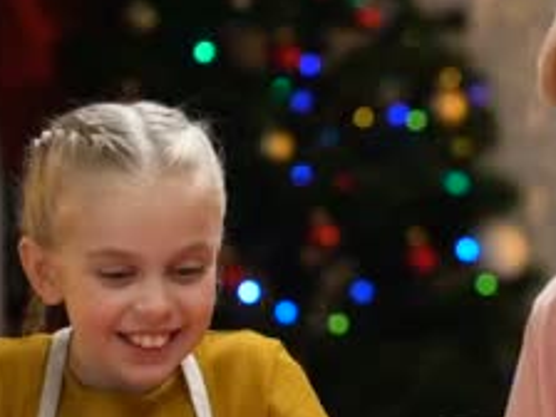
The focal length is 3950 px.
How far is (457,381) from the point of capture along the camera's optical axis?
8.36 meters

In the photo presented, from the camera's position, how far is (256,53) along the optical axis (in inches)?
333

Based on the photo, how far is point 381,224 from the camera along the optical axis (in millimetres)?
8416

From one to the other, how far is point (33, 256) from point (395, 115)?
454cm

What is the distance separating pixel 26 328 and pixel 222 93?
4074 millimetres

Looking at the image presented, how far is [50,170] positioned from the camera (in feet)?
13.1

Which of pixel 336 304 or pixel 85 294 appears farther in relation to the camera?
pixel 336 304

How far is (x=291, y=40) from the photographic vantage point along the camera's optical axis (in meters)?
8.48

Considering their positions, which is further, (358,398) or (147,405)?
(358,398)

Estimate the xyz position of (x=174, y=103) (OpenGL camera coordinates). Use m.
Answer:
(-0.22, 0.23, -8.51)

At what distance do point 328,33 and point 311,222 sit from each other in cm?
48

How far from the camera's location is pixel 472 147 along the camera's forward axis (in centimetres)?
868

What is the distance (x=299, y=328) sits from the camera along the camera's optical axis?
8.38 metres

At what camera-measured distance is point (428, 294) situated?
334 inches

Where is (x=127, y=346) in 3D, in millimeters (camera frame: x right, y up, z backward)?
(-145, -133, -3831)

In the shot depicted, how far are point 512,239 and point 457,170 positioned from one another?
0.73 ft

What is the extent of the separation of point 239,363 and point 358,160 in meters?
4.39

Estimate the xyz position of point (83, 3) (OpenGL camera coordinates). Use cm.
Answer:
(-43, 45, -879)

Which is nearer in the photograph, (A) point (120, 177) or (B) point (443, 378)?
(A) point (120, 177)

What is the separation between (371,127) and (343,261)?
0.30 m

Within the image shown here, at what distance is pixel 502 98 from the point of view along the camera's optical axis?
385 inches
